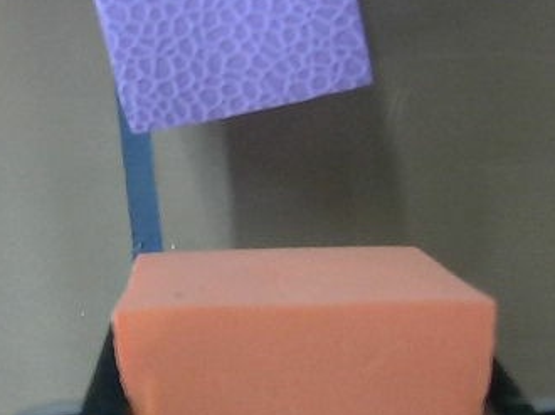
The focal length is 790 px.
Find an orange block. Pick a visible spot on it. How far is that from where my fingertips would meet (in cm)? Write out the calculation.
Where the fingertips would meet: pixel (292, 355), depth ≈ 15.9 cm
Orange block: pixel (306, 385), depth ≈ 12.3 cm
Forward = object depth - fingertip depth = 12.3 - 15.9 = -3.6 cm
Right of the fingertips ≈ 0.0 cm
Down from the fingertips ≈ -0.4 cm
Straight-line distance = √(forward² + right² + down²) = √((-3.6)² + 0.0² + (-0.4)²) = 3.6 cm
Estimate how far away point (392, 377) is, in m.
0.122
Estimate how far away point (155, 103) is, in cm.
18.6
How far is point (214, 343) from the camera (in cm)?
12.3
